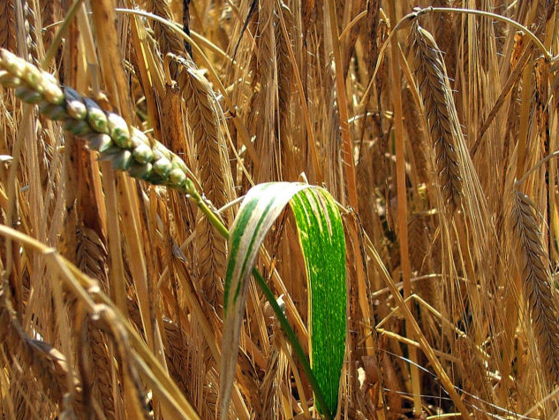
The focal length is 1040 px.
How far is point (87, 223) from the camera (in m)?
0.316
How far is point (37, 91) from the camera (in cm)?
25.7
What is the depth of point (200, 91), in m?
0.386
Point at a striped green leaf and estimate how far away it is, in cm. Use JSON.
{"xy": [317, 274], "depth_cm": 32.4}
